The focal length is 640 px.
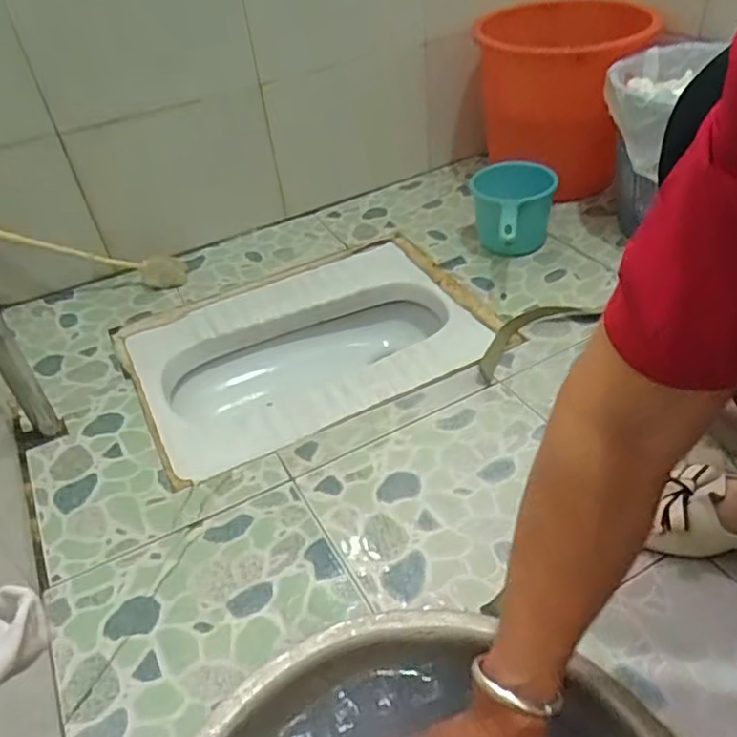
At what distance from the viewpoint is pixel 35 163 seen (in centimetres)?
124.5

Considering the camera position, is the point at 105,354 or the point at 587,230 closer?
the point at 105,354

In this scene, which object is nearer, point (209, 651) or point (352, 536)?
point (209, 651)

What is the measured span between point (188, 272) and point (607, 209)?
75.4 centimetres

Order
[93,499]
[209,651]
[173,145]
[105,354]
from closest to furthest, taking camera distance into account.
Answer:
[209,651] → [93,499] → [105,354] → [173,145]

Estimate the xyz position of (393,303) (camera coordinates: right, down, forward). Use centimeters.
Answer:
(4.4, -11.2, 109.6)

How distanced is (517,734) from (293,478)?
422 millimetres

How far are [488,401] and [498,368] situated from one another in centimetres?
6.7

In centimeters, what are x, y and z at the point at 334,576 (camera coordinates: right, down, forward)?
(-3.4, 21.0, 65.1)

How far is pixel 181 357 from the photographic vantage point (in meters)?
1.00

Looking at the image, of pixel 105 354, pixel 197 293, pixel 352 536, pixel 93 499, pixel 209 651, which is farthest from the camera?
pixel 197 293

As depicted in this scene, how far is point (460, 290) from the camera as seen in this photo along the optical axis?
1022 millimetres

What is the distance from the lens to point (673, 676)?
1.767 ft

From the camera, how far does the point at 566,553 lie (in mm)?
366

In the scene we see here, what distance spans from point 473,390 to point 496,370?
5.2 centimetres

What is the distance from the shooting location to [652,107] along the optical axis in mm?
873

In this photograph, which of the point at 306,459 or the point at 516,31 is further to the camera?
the point at 516,31

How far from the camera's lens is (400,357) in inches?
36.97

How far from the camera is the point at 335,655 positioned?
474mm

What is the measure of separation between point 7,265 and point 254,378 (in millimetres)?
448

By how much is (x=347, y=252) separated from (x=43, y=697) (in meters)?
0.81

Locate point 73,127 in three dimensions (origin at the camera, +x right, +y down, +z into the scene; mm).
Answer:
(-493, -402, 1078)

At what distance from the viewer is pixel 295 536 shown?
0.69 m
